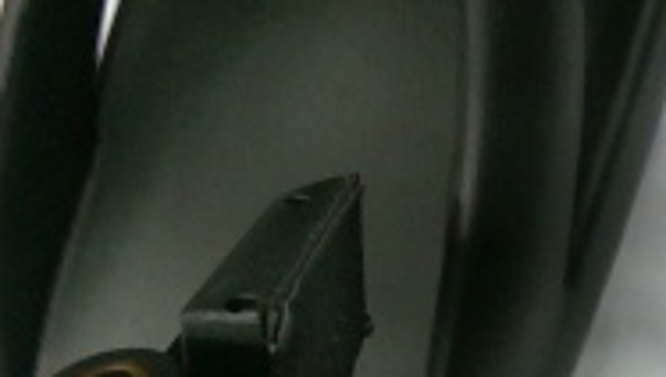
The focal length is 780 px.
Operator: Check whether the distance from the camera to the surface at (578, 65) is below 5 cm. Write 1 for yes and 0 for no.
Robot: 0
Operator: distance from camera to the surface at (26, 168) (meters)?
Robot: Approx. 0.147 m.
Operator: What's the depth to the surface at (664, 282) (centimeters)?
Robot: Approx. 14.4 cm.
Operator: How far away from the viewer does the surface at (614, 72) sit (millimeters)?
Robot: Approx. 128 mm.
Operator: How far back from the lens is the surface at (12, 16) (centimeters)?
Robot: Approx. 13.7 cm.
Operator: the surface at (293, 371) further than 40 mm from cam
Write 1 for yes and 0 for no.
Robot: 1
